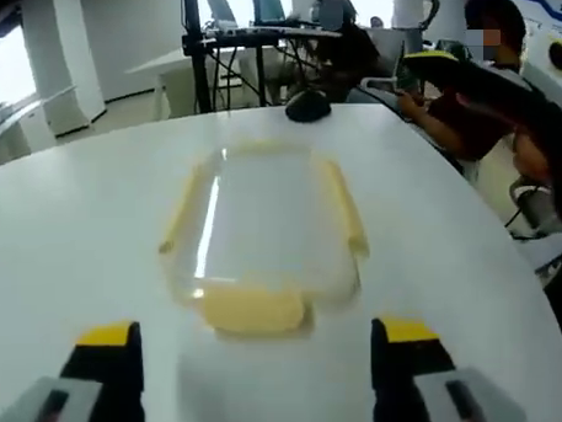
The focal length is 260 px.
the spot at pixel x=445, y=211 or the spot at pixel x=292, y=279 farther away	spot at pixel x=445, y=211
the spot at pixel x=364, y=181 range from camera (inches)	10.3
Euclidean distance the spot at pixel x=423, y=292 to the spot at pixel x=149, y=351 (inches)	7.5
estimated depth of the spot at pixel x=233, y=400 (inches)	4.5
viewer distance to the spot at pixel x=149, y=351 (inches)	5.2
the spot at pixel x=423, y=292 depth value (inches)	6.4
